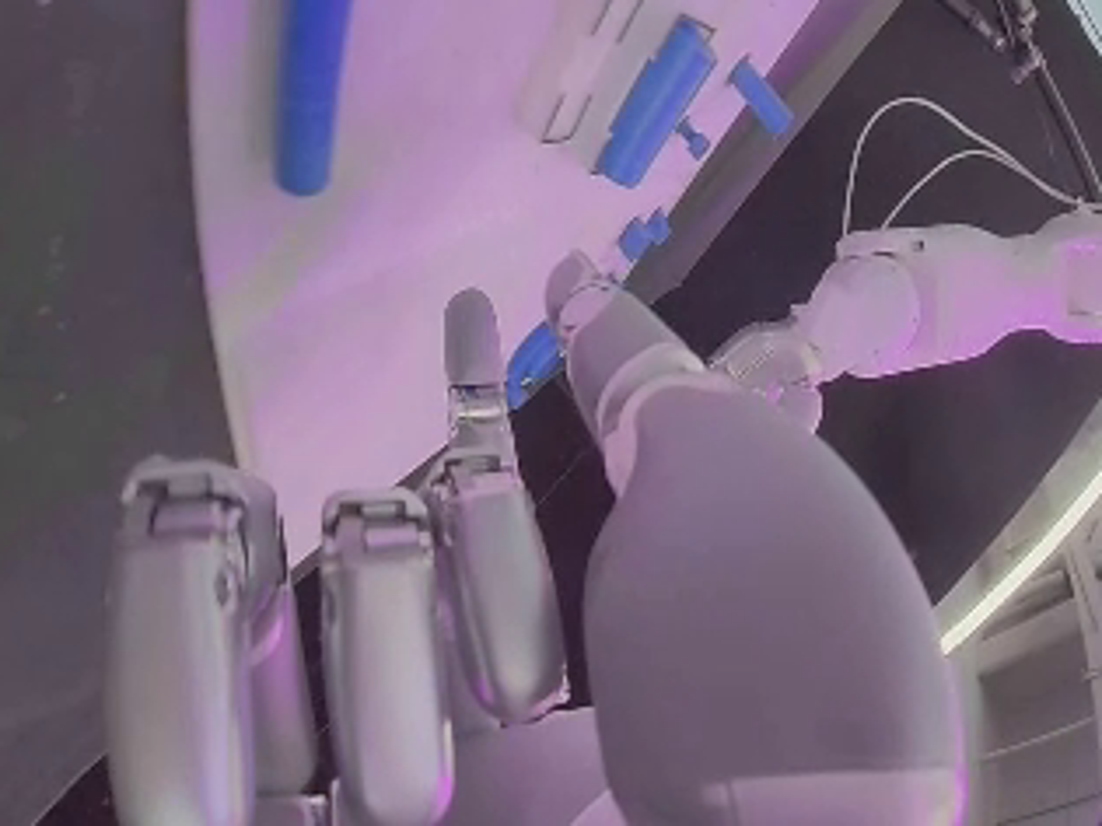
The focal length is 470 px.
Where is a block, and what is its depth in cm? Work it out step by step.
Location: (655, 103)
Endpoints: (610, 180), (702, 27)
Size in pixels = √((702 - 610)² + (180 - 27)²) = 179 px
Actual size ≈ 6.4 cm
Depth = focal length × actual size / size in pixels = 470 × 6.4 / 179 = 16.8 cm
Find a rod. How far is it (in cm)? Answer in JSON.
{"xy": [313, 36], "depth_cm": 6.9}
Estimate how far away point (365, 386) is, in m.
0.209
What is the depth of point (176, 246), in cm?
8.9
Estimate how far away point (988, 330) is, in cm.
34.2
